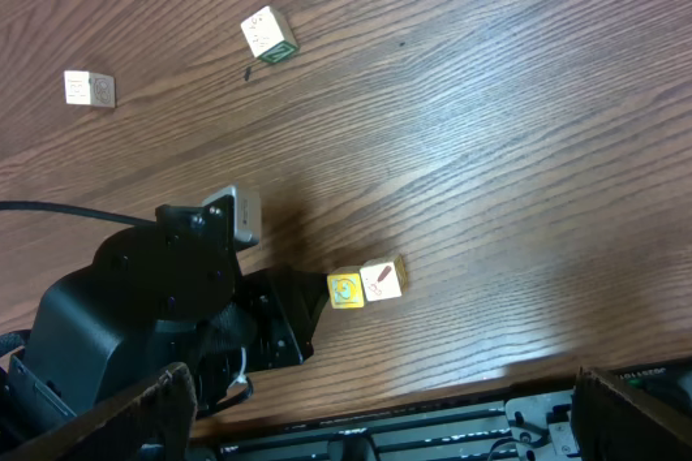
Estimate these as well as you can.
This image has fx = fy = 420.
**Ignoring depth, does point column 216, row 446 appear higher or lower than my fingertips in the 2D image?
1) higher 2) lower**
2

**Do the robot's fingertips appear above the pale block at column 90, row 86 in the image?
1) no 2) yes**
1

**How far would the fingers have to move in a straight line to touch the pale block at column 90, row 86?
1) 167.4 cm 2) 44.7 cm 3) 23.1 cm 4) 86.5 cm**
2

